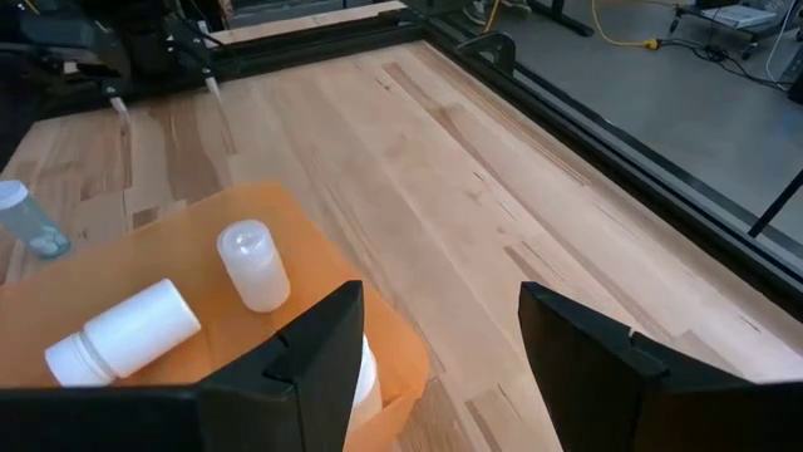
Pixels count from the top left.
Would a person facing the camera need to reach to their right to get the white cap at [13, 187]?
yes
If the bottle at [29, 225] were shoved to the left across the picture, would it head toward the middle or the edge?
the edge
